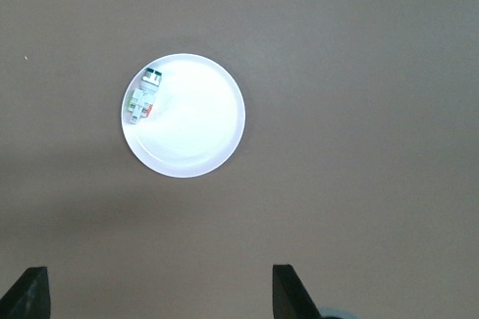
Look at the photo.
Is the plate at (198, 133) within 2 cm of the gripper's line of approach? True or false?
false
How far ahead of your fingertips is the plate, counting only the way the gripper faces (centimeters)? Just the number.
42
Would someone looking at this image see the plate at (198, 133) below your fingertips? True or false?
false
